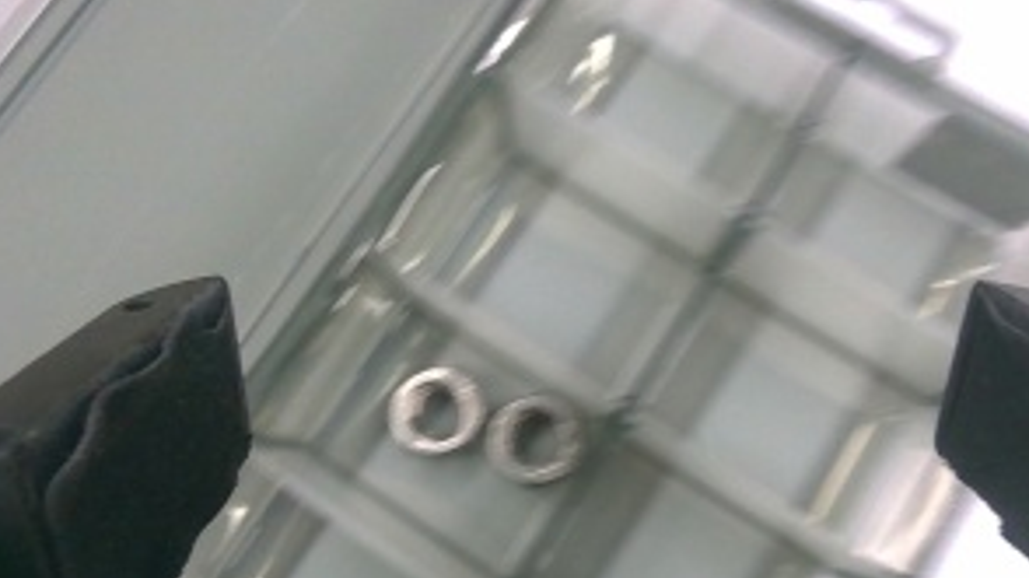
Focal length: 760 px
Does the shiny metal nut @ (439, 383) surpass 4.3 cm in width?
nope
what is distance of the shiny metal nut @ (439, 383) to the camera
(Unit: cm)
Depth: 19 cm.
